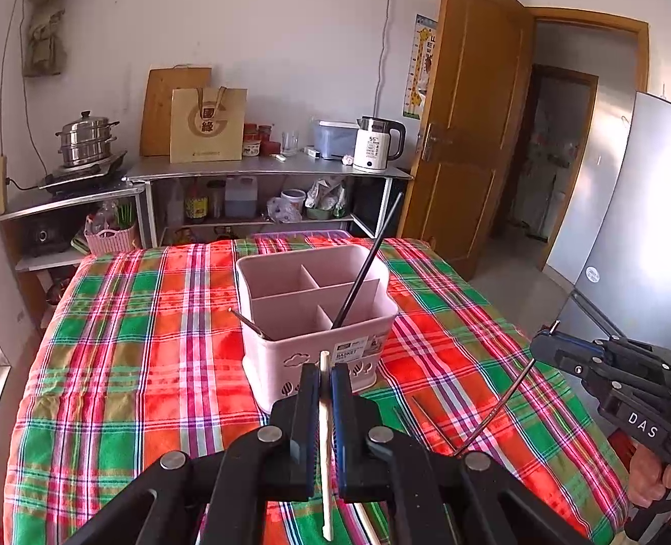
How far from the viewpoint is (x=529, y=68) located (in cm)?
134.0

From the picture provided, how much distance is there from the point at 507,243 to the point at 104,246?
3.430 metres

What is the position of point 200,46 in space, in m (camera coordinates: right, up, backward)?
(-0.626, 1.096, -1.099)

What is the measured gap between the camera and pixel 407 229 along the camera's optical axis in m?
1.542

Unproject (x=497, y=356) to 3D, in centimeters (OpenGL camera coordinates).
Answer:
(25.3, -12.7, -42.8)

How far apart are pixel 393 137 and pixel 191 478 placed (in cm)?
139.9

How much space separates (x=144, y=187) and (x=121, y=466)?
1.028m

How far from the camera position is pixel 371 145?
1.228m

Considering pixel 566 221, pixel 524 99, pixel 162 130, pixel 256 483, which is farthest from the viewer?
pixel 566 221

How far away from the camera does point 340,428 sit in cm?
8.0

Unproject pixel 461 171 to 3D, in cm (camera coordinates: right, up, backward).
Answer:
(67.3, 54.4, -151.0)

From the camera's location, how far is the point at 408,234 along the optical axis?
61.60 inches

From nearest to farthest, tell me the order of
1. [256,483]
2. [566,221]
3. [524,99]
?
[256,483], [524,99], [566,221]

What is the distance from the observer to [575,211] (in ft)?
7.058

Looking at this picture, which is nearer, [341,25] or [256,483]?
[256,483]

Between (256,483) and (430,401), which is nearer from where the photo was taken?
(256,483)

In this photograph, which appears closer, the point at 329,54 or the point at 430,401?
the point at 430,401

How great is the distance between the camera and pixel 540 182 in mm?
3151

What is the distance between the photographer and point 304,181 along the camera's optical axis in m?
1.615

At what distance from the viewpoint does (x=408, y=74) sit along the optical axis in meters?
1.529

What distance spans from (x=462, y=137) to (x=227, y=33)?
1.270 metres

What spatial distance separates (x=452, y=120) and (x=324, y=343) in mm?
1420

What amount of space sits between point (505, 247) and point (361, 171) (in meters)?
2.308
